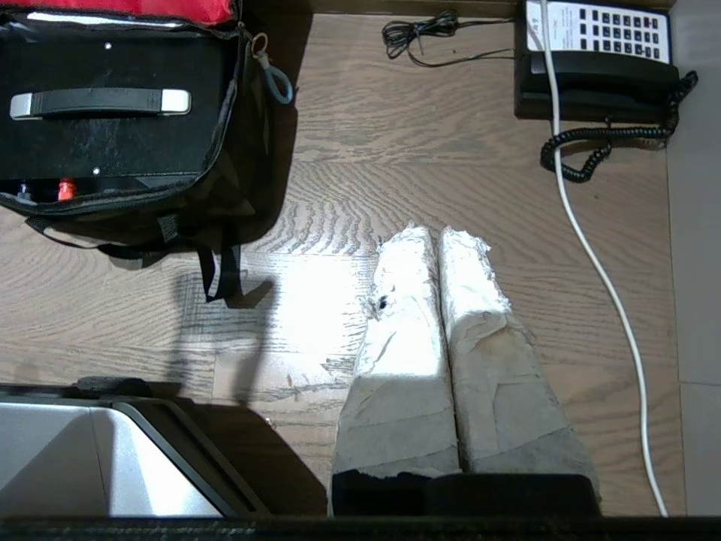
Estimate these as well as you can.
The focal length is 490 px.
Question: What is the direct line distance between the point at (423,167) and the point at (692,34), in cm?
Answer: 38.2 cm

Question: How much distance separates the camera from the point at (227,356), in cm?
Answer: 63.5 cm

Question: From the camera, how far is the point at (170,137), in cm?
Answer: 53.0 cm

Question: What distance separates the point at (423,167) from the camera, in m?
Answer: 0.662 m

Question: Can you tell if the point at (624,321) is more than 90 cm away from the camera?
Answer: no

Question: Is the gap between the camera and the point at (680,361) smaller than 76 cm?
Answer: yes

